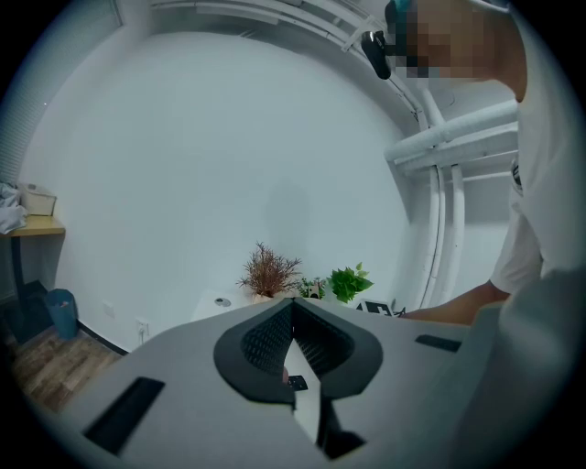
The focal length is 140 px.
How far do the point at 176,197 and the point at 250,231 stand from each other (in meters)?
0.366

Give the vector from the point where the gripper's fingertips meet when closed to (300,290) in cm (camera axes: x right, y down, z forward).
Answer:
(3.5, 21.7, 50.1)

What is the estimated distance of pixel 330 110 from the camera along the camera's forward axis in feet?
2.495

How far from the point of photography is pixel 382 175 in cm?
94.4

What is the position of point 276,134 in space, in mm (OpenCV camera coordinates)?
(-81, -517, 634)

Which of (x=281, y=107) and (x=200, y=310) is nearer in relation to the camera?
(x=200, y=310)

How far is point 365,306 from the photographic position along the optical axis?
0.210 metres

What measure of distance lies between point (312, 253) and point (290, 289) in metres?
0.240

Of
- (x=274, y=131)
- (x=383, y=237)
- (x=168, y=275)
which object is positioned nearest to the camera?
(x=168, y=275)

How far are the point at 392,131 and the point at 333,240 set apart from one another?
1.377m

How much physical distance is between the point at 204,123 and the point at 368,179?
3.461ft

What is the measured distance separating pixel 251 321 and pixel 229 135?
0.763 metres

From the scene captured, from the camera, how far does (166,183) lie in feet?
1.529

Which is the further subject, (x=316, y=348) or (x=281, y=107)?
(x=281, y=107)

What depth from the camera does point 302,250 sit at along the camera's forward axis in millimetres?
700

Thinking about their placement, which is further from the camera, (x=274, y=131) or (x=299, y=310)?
(x=274, y=131)

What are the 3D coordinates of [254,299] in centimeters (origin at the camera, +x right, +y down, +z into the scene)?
(-14.7, 26.1, 50.3)

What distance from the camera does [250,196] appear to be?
60.3 cm

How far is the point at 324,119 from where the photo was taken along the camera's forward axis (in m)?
0.741

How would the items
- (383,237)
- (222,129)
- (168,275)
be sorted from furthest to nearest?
(383,237), (222,129), (168,275)

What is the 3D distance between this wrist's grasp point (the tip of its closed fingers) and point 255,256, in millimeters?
528

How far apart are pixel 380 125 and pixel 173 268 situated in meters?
1.837

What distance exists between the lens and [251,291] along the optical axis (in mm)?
536

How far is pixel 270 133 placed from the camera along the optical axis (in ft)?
2.047

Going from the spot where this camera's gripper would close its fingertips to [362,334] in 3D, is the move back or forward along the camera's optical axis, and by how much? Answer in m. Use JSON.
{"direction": "back", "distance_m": 0.054}

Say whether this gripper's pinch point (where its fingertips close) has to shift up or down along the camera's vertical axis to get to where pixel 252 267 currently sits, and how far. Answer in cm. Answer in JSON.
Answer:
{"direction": "down", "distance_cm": 8.2}

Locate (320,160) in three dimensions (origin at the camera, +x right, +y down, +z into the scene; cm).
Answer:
(16.9, -41.2, 73.2)
